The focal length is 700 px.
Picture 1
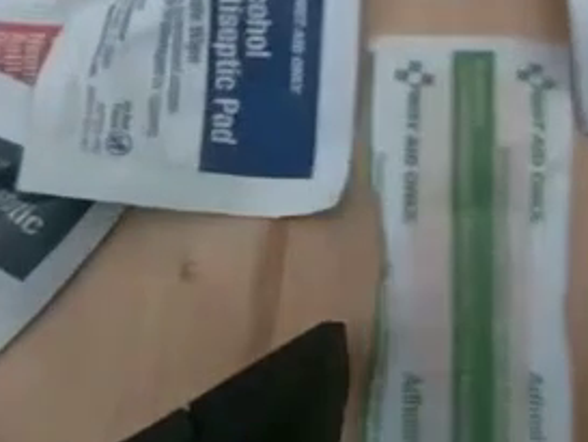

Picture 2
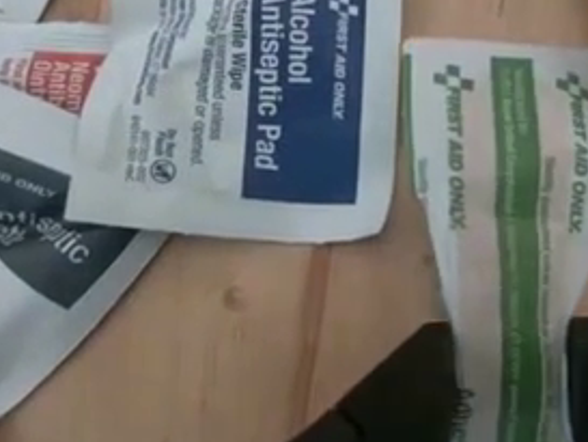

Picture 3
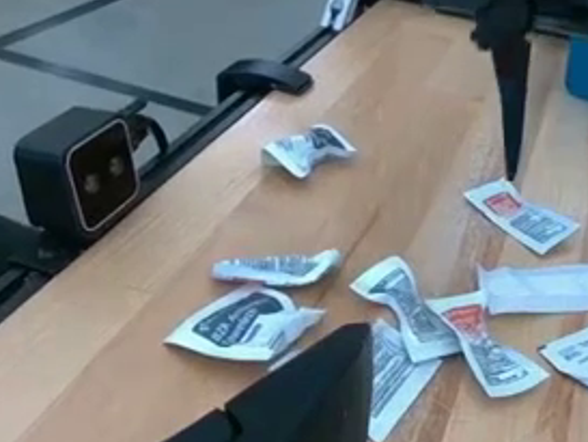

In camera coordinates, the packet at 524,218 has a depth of 37.9 cm.
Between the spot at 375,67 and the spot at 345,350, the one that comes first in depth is the spot at 345,350.
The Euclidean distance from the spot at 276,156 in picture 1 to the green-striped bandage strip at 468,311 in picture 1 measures 3.9 cm.
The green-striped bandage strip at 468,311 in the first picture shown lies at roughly 10.7 cm from the camera.
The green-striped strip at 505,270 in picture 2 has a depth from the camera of 9.1 cm.
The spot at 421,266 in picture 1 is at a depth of 10.9 cm.
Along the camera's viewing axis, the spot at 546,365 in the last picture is 29.2 cm out.
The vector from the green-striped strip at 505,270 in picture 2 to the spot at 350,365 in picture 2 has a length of 2.4 cm.
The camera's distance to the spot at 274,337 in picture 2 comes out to 9.4 cm.
